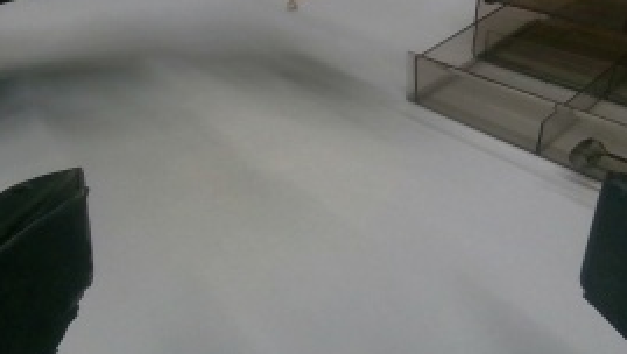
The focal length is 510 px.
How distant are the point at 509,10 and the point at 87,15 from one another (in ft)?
1.20

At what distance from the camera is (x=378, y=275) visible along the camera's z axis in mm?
194

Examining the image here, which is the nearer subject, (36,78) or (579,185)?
(579,185)

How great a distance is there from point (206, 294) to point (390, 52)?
21.7 centimetres

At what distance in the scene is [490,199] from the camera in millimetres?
223

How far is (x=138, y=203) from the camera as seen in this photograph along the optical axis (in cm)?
23.8

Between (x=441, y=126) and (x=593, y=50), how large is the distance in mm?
87

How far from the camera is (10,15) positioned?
478mm

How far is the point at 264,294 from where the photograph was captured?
191 millimetres

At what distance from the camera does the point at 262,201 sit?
232mm

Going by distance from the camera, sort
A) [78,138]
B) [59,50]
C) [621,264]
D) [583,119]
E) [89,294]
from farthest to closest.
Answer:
[59,50], [78,138], [583,119], [89,294], [621,264]

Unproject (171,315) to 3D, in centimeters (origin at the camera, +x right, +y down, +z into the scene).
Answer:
(-5.3, 5.1, 18.7)

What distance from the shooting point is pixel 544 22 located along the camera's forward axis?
0.921 ft

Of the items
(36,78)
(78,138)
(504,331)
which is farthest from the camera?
(36,78)

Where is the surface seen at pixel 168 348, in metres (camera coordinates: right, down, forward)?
(-0.050, 0.060, 0.176)

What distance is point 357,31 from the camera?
374mm

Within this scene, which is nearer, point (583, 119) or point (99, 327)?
point (99, 327)

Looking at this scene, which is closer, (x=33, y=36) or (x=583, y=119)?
(x=583, y=119)

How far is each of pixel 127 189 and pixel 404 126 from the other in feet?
0.48

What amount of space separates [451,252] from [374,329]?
4.7 centimetres

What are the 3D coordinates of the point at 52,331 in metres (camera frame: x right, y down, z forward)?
(-0.040, 0.024, 0.076)

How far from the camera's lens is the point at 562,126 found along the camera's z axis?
22.6cm

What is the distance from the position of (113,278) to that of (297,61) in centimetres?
19.7
